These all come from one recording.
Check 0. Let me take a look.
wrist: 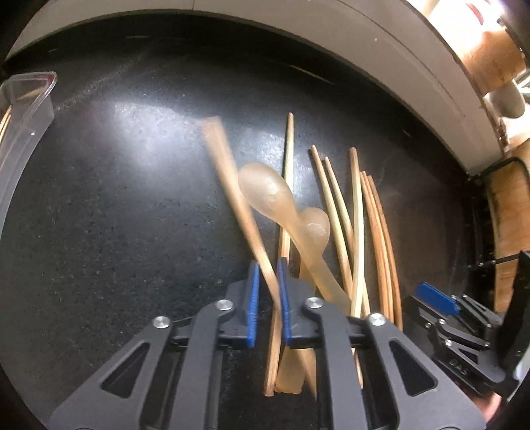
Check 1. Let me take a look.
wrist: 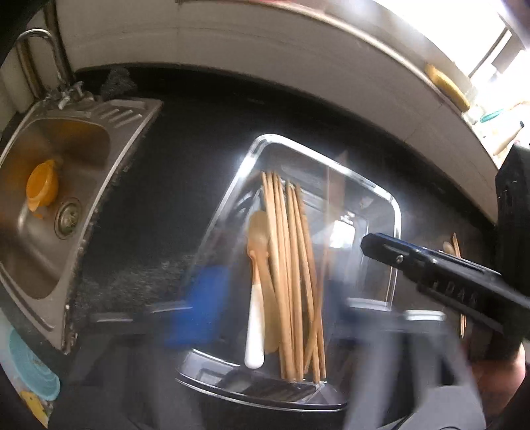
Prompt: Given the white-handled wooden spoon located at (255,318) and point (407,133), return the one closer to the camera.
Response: The white-handled wooden spoon located at (255,318)

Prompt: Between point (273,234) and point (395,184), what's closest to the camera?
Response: Point (273,234)

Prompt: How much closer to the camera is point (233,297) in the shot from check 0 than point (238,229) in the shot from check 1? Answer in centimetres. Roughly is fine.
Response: 13 cm

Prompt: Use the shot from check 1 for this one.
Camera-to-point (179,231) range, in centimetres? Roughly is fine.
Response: 20 cm

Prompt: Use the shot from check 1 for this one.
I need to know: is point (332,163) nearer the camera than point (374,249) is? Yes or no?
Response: No

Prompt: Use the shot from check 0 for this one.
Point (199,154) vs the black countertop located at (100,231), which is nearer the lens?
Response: The black countertop located at (100,231)

